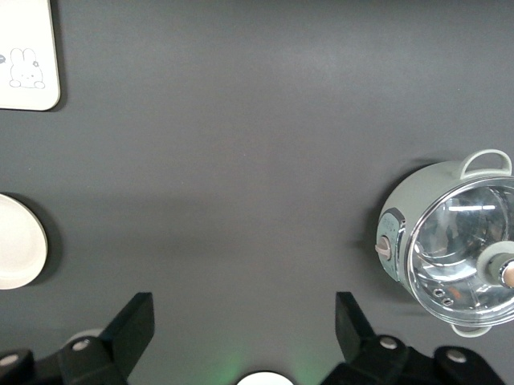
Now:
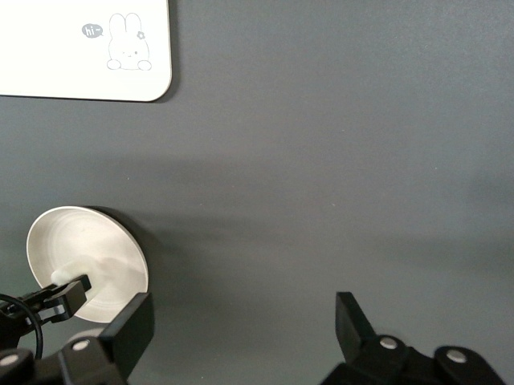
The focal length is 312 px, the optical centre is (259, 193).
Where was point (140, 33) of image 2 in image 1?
[35, 62]
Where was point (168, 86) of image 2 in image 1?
[57, 100]
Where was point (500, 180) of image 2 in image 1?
[284, 162]
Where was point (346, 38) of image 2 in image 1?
[177, 71]
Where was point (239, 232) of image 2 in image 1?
[118, 206]
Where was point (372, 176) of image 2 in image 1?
[205, 162]
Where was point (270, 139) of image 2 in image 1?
[134, 137]
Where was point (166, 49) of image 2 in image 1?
[55, 74]
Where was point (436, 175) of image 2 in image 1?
[245, 160]
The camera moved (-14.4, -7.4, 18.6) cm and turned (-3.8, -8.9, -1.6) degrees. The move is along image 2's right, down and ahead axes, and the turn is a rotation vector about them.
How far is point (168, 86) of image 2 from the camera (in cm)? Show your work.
Same point in image 1: (57, 100)
Lens distortion: small
Corrected for the turn = (57, 100) rotated by (3.8, 8.9, 1.6) degrees = (119, 81)
Shift in x = 119 - 168 = -49 px
Pixels from centre = 119 - 259 = -140 px
Depth = (focal length * move right - pixels from centre * move ahead) / shift = (312 * (-14.4) - (-140) * 18.6) / (-49) = (-4492.8 - (-2604)) / (-49) = -1888.8 / (-49) = 38.5 cm
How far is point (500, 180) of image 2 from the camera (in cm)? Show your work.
Same point in image 1: (284, 162)
Lens distortion: small
Corrected for the turn = (284, 162) rotated by (3.8, 8.9, 1.6) degrees = (335, 141)
Shift in x = 335 - 500 = -165 px
Pixels from centre = 335 - 259 = 76 px
Depth = (focal length * move right - pixels from centre * move ahead) / shift = (312 * (-14.4) - 76 * 18.6) / (-165) = (-4492.8 - 1413.6) / (-165) = -5906.4 / (-165) = 35.8 cm
